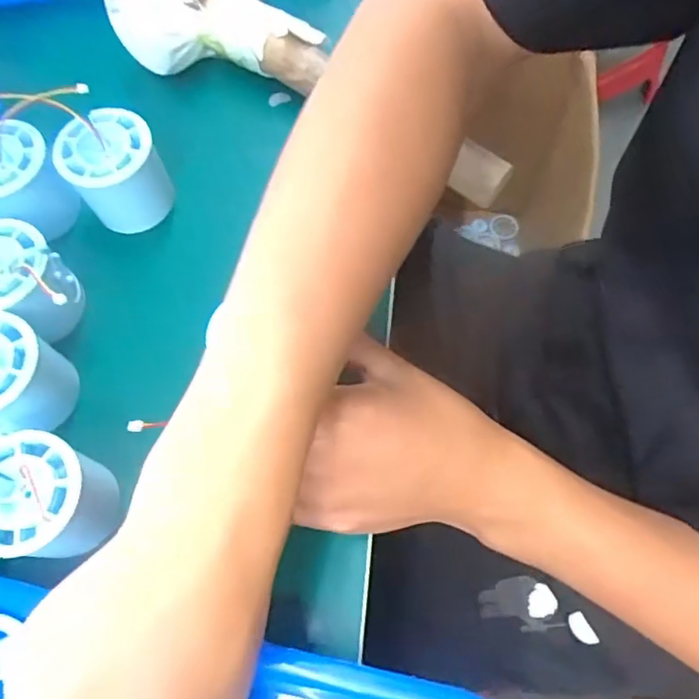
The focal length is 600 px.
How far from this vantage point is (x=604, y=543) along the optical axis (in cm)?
28.5

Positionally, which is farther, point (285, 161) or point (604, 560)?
point (604, 560)

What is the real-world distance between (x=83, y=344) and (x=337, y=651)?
0.283m

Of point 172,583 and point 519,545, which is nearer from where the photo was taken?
point 172,583

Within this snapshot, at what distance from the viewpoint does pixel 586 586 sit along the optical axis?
0.300 m

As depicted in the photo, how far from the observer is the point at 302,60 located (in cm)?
38.1

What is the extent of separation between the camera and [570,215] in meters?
0.864

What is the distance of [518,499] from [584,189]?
2.228 feet

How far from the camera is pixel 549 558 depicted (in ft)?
0.969

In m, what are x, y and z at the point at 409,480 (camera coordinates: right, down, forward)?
(0.027, 0.060, 0.273)

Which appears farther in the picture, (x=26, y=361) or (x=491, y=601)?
(x=491, y=601)

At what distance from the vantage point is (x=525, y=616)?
1.483 ft

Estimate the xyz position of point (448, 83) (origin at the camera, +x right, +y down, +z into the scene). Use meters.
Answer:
(0.039, -0.106, 0.240)

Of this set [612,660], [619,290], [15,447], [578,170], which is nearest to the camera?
[15,447]

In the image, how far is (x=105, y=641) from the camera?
19.7 centimetres

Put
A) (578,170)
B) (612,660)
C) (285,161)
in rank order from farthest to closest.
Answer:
1. (578,170)
2. (612,660)
3. (285,161)

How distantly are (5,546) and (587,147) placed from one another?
2.639 feet

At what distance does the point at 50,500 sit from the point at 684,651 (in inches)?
12.10

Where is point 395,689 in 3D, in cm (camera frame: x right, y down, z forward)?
(2.0, 14.4, 25.4)

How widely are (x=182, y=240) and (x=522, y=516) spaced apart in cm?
35.9

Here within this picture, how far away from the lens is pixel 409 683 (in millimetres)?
255

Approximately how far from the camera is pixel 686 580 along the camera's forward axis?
0.278m
